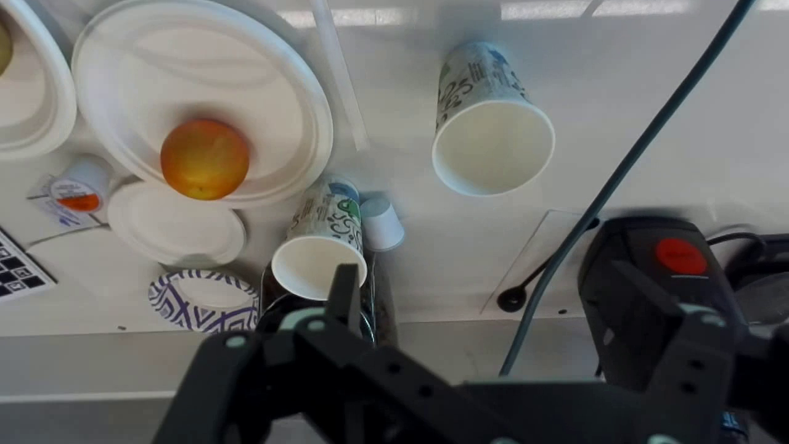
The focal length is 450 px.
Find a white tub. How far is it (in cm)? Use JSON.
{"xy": [382, 229], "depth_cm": 51.1}
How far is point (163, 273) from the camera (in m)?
0.581
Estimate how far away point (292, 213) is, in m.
0.516
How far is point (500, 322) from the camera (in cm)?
70.1
